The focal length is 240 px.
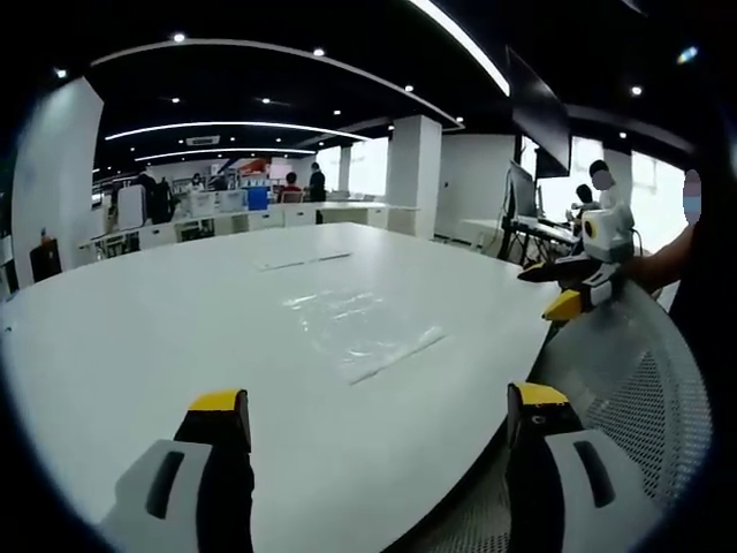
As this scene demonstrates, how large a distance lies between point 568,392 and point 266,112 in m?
5.567

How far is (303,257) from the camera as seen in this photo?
699 millimetres

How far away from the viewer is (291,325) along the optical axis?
35.2 cm

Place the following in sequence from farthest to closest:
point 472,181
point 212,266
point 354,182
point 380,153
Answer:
point 354,182, point 380,153, point 472,181, point 212,266

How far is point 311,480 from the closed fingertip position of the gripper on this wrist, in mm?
118

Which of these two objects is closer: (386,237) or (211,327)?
(211,327)

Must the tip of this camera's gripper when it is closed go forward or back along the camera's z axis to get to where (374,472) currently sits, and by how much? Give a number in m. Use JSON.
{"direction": "forward", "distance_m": 0.024}

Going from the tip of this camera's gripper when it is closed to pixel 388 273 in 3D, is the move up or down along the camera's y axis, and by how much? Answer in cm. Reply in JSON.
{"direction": "up", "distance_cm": 5.8}

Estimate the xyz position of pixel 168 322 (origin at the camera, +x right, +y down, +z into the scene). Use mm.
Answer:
(-355, 78, 301)

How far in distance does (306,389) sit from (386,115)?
5536mm

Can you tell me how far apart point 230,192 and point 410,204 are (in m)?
3.075

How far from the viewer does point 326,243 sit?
883 millimetres

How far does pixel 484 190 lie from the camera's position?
14.106 ft

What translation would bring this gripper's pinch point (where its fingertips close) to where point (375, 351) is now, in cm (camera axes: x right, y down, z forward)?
(0.4, 4.8, 18.5)

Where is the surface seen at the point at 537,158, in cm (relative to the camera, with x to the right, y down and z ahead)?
(129.1, -94.1, 145.6)

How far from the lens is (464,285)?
0.564 meters

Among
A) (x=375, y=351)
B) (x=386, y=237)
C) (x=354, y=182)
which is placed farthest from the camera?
(x=354, y=182)

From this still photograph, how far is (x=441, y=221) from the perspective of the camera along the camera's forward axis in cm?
509.2

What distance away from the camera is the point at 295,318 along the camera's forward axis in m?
0.372

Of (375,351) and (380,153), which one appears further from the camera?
(380,153)

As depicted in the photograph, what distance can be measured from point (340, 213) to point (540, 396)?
3.301 metres

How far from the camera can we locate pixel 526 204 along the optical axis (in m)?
0.878

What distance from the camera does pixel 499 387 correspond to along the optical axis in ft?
0.792

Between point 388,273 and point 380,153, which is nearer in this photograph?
point 388,273

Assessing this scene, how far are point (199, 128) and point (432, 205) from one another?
5348mm

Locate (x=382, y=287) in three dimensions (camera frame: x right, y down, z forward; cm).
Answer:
(1.7, 2.3, 52.1)

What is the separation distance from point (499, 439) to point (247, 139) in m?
6.774
